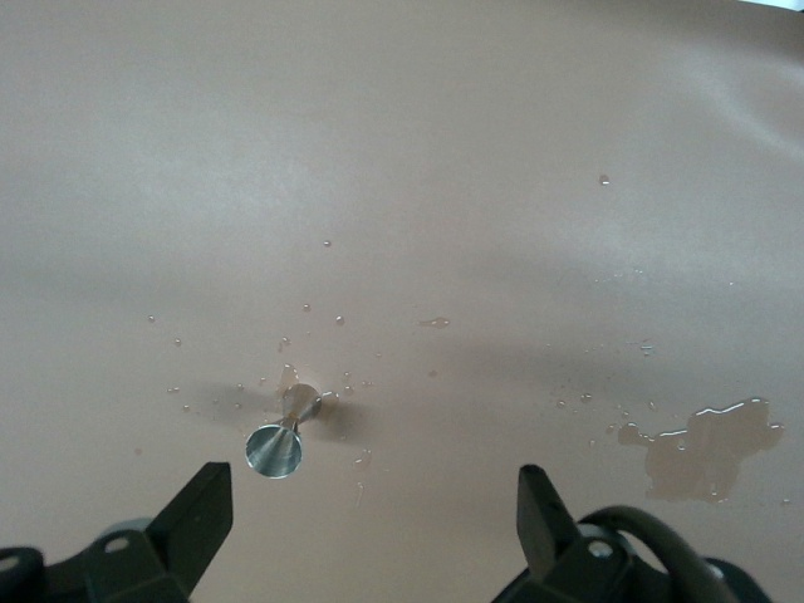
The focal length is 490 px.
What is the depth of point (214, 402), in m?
0.518
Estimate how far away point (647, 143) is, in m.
0.477
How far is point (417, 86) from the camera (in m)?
0.467
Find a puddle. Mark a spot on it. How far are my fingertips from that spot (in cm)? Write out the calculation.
Where the fingertips would meet: at (375, 490), depth ≈ 16.4 cm
Puddle: at (704, 446), depth ≈ 53.0 cm
Ahead = object depth - fingertip depth = 53.0 - 16.4 = 36.6 cm
Right of the fingertips ≈ 33.8 cm
Down from the fingertips ≈ 9.1 cm
Total distance = √(ahead² + right² + down²) = √(36.6² + 33.8² + 9.1²) = 50.6 cm
